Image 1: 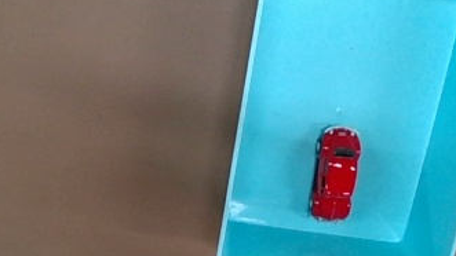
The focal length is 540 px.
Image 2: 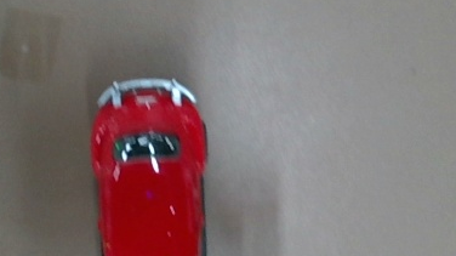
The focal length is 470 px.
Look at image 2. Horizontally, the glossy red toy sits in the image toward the left.
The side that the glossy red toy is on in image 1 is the right.
